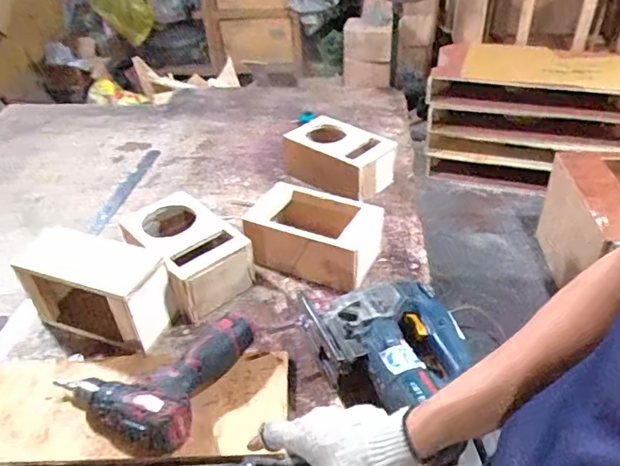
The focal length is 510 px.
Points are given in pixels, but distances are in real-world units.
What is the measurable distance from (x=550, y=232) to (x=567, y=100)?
0.56m

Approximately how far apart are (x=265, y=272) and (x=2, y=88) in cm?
205.7

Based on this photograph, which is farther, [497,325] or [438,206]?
[438,206]

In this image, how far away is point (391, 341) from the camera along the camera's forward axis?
62.6cm

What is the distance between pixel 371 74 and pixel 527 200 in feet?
3.40

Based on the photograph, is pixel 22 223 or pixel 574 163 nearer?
pixel 22 223

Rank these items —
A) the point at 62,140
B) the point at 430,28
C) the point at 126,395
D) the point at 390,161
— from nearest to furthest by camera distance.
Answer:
the point at 126,395, the point at 390,161, the point at 62,140, the point at 430,28

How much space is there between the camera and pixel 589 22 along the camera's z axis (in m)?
2.05

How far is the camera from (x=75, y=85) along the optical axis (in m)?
2.52

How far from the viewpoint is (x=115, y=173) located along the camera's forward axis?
109.3 cm

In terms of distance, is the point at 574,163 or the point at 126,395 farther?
the point at 574,163

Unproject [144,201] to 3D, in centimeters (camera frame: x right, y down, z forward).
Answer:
(-32.6, -6.3, 100.8)

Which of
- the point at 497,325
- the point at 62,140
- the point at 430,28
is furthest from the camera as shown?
the point at 430,28

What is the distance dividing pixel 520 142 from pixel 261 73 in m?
1.27

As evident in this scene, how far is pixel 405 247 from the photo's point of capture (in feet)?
2.79

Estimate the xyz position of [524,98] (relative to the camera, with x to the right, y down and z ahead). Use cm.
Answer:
(85.5, -53.8, 203.8)

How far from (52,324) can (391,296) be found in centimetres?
49.2

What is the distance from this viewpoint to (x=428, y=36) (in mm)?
2437

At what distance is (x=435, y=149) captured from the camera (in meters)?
2.13

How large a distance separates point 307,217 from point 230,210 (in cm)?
19.1

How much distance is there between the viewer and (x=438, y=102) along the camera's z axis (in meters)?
2.06

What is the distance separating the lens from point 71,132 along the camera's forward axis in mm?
1225

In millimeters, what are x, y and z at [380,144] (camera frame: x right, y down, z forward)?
(128, -162, 931)
